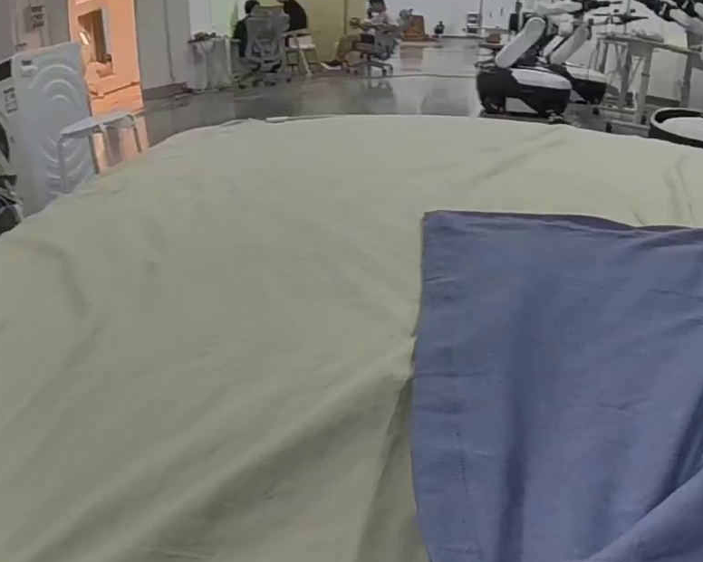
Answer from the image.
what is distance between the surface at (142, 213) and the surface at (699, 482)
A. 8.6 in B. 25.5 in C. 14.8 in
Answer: B.
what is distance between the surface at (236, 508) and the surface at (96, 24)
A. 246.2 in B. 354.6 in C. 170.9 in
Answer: B.
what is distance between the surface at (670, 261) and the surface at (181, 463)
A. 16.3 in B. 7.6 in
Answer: A.
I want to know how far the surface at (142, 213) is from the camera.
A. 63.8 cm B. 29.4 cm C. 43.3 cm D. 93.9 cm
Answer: A.
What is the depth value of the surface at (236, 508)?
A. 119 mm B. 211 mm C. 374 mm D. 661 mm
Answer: B.
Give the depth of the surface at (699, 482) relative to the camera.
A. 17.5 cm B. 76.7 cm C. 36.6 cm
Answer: A.
